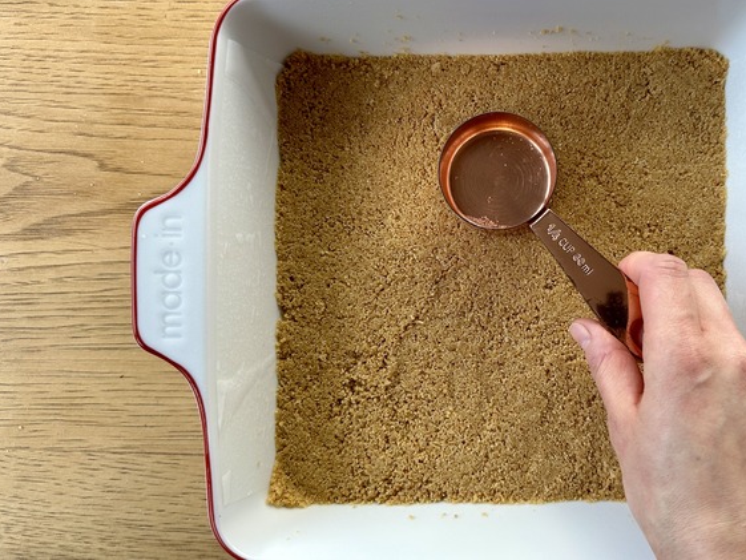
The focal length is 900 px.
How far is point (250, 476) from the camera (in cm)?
38.5
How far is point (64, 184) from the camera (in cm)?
41.0
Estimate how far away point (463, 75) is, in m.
0.409
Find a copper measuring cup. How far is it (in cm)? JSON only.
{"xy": [521, 194], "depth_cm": 40.5}
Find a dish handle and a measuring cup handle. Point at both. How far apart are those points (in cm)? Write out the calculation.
Dish handle: pixel (173, 277), depth ≈ 35.7 cm
Measuring cup handle: pixel (595, 280), depth ≈ 36.5 cm
Gap across the image ≈ 16.7 cm
Depth gap = 36.5 - 35.7 = 0.8 cm
Total distance = √(gap across the image² + depth gap²) = √(16.7² + 0.8²) = 16.7 cm
